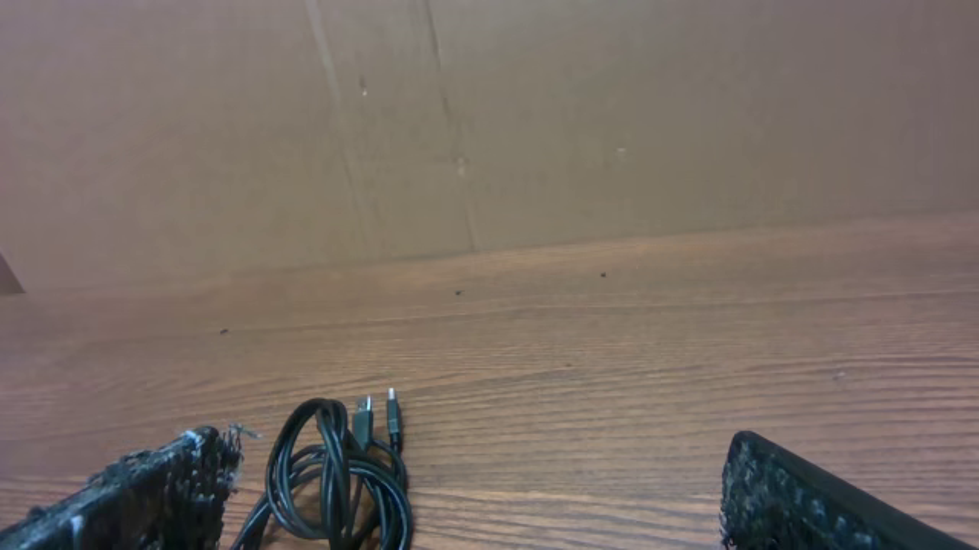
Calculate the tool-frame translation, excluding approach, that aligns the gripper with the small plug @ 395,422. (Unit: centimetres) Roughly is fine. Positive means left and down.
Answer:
[7, 18]
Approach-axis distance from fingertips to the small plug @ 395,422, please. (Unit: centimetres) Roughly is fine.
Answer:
21
